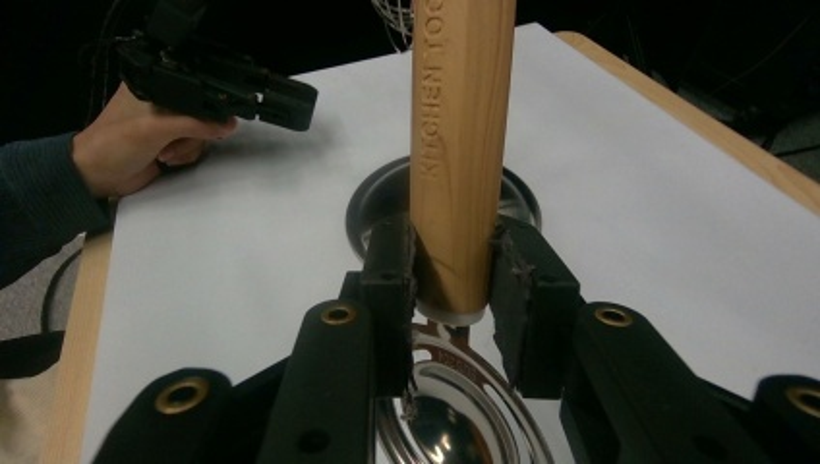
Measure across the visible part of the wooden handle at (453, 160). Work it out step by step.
True size ≈ 2.0 cm
Opposite edges: (411, 159), (502, 163)
Size in pixels = sqrt((502 - 411)^2 + (163 - 159)^2) = 91 px
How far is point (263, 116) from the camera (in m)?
0.325
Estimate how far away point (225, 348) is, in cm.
25.8
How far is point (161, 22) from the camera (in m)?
0.285
